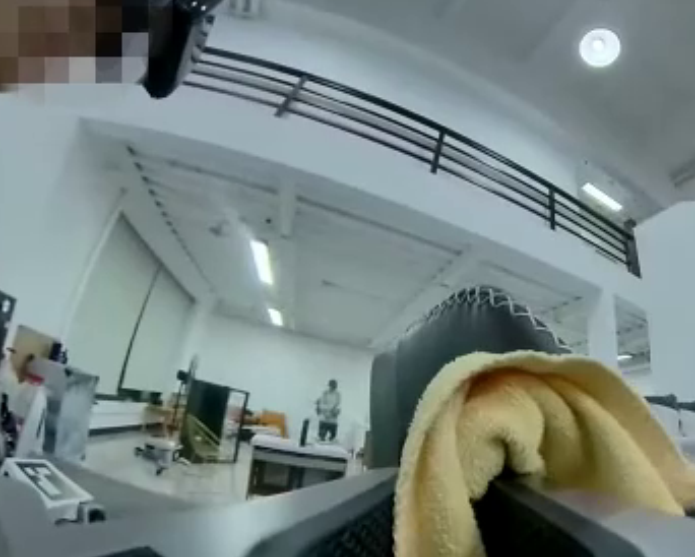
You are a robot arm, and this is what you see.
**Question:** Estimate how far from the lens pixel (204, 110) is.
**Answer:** 255 cm

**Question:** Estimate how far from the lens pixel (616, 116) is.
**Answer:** 371 cm

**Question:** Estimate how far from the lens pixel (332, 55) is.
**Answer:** 360 cm

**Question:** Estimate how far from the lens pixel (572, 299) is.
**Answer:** 345 cm

